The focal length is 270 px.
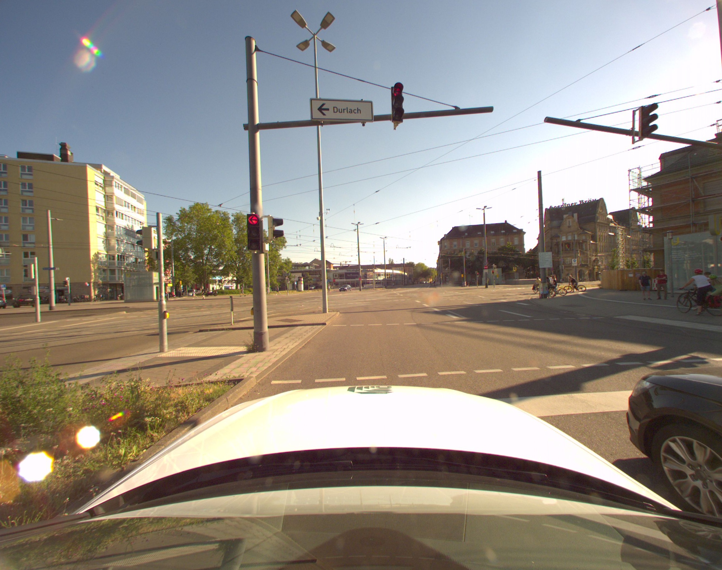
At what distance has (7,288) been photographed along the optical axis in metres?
36.8

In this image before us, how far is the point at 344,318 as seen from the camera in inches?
481

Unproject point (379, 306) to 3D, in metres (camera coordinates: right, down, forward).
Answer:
(0.92, 1.53, 18.48)

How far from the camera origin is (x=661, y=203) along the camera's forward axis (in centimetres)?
2613

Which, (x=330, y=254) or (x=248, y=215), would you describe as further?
(x=330, y=254)

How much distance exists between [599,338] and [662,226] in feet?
95.1

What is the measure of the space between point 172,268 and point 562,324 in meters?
59.9

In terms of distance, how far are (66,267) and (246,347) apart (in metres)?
59.5

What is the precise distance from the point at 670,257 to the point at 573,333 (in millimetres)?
20332

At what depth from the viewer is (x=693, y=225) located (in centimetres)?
2452

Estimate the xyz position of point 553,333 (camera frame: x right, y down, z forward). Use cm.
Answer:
(560, 148, 808)

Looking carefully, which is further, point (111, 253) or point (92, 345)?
point (111, 253)

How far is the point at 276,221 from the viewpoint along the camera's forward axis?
6.37 m

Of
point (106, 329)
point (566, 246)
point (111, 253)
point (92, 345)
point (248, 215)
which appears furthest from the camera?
point (566, 246)

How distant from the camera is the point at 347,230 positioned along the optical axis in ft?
64.1

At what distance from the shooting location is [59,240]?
1731 inches

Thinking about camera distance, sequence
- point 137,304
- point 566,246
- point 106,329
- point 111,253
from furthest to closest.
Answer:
point 566,246 > point 111,253 > point 137,304 > point 106,329

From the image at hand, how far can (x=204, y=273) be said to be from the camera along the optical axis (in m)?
62.2

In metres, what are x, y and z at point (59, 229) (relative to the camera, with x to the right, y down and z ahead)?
(-49.96, -8.73, 44.04)

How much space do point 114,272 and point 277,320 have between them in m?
57.5

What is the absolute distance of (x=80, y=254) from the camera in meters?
44.8

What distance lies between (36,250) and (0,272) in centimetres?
551

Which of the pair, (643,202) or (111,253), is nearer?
(643,202)
